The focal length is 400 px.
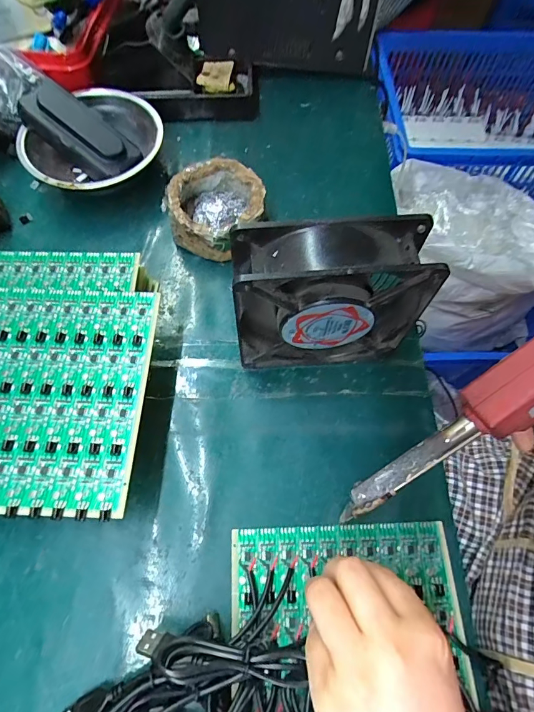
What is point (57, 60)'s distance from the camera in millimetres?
376

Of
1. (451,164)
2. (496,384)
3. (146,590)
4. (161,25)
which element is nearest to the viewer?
(496,384)

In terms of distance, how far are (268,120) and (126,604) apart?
1.502ft

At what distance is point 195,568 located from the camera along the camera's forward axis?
258 mm

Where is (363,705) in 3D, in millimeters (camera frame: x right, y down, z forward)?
(40, 147, 166)

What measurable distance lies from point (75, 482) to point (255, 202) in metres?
0.25

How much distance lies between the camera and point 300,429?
11.60 inches

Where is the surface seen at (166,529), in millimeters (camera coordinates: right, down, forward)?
(-68, 117, 268)

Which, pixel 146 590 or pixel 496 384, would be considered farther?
pixel 146 590

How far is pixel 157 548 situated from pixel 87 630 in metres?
0.06

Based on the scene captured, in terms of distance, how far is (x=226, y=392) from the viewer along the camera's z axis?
306 mm

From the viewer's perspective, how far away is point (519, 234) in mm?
933

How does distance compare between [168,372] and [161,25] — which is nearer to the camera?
[168,372]

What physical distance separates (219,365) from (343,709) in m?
0.22

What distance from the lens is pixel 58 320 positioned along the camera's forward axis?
28.2cm

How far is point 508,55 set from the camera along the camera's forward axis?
1254 millimetres

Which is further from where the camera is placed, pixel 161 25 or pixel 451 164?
pixel 451 164

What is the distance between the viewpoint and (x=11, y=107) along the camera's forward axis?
0.36 meters

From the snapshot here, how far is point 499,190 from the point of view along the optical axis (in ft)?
3.21

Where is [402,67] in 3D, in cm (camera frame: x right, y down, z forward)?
(43.6, -93.3, 127.8)

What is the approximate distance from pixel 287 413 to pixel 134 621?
0.17 m

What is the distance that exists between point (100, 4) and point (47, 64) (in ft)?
0.28

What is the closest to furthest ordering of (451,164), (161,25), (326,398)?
(326,398)
(161,25)
(451,164)
